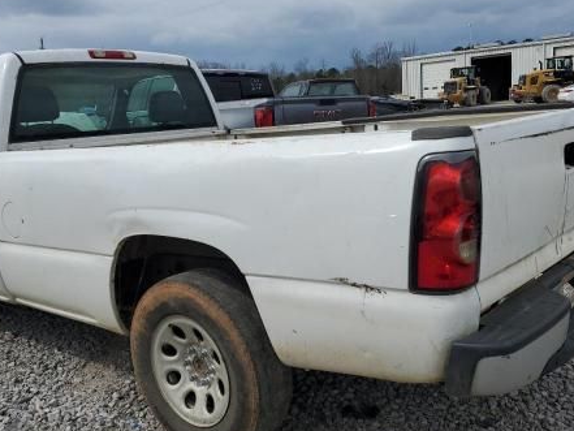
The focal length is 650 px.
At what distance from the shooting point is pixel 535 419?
3.18 metres

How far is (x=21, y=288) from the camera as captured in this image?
3.61 m

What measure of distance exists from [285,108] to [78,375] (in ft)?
21.5

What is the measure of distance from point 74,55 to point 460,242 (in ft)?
9.99

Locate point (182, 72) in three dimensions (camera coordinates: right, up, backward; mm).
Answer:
(-774, 1061, -4840)

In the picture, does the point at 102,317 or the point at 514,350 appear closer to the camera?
the point at 514,350

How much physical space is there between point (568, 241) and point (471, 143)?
109 centimetres

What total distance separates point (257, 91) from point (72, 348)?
886 cm

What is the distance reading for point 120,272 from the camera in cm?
324

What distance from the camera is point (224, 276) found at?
280 centimetres

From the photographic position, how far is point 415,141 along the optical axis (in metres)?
2.16

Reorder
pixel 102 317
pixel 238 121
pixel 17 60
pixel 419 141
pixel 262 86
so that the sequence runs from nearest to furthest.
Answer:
pixel 419 141
pixel 102 317
pixel 17 60
pixel 238 121
pixel 262 86

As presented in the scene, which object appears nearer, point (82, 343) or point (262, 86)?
point (82, 343)

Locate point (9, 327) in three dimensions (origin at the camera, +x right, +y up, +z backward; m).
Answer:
(-2.08, -0.84, -4.76)

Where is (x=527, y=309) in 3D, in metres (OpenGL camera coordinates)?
(0.87, -0.34, -2.40)

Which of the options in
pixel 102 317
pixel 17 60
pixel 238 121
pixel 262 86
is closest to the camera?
pixel 102 317

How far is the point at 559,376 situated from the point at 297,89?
14827 mm

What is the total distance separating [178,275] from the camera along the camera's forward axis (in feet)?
9.44

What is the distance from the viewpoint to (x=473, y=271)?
222cm

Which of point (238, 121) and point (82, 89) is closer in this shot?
point (82, 89)

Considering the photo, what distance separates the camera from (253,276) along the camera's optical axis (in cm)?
254

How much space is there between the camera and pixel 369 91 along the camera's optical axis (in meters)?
75.3

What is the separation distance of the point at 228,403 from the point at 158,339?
476mm
